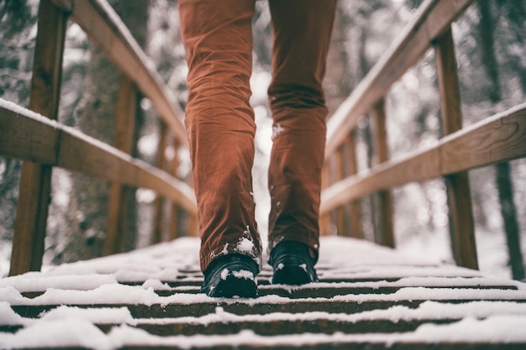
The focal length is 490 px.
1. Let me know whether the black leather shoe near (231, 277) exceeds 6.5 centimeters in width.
Yes.
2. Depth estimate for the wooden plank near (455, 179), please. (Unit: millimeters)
The depth is 1568 millimeters.
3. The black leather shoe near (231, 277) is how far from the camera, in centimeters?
That's 102.8 centimeters.
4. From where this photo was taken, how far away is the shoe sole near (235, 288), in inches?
That's 40.7 inches.
